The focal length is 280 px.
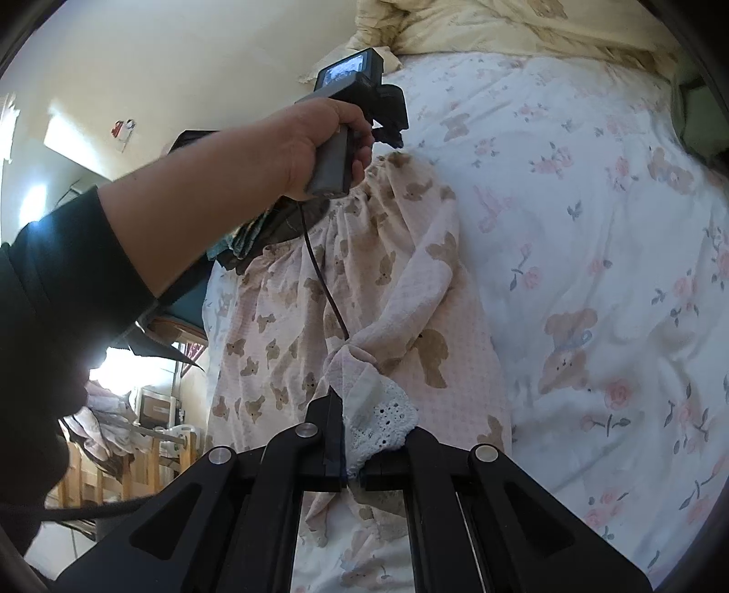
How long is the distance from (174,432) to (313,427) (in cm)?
182.2

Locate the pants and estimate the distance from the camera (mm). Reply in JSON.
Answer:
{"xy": [365, 283], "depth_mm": 336}

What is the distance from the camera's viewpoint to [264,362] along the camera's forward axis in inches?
16.22

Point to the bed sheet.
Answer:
[592,228]

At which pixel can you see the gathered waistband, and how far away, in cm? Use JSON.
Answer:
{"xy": [392, 169], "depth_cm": 35.9}

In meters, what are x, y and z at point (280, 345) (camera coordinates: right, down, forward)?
(-0.109, 0.060, 0.399)

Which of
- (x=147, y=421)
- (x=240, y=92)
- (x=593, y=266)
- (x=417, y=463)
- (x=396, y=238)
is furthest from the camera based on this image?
(x=147, y=421)

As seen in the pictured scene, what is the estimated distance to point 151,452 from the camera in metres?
1.161

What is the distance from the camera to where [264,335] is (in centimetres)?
44.2

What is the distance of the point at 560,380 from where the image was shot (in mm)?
153

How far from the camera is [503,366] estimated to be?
0.617ft

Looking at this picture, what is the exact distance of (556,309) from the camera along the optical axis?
0.173m

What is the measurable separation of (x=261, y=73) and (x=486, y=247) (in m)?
1.517

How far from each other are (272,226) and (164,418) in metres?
2.208

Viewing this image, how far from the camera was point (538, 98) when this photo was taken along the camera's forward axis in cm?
24.0

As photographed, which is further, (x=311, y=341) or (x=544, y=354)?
(x=311, y=341)

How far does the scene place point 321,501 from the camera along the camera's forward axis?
233 millimetres

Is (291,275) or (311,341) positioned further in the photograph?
(291,275)

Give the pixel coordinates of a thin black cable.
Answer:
[319,274]

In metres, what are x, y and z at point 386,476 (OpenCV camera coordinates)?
(0.009, 0.049, 0.068)

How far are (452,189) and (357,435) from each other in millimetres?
292
